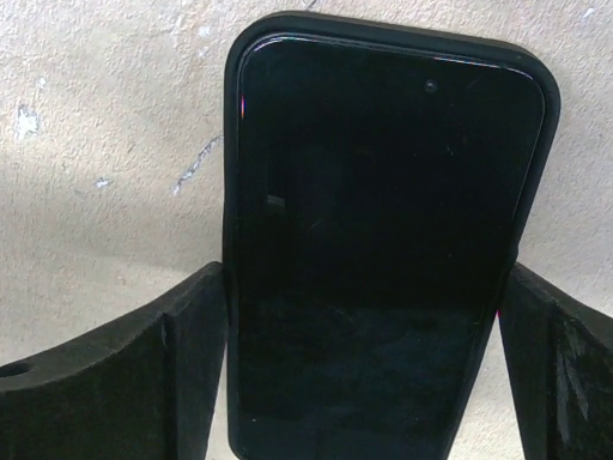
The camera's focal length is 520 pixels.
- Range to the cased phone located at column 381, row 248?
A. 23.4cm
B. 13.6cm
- B
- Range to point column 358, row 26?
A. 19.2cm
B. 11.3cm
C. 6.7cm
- B
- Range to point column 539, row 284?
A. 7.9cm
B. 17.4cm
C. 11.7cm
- C
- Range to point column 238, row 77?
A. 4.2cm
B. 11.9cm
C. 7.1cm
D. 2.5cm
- B
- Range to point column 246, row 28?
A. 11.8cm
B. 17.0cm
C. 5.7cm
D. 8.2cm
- A
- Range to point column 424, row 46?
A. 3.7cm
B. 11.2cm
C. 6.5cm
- B
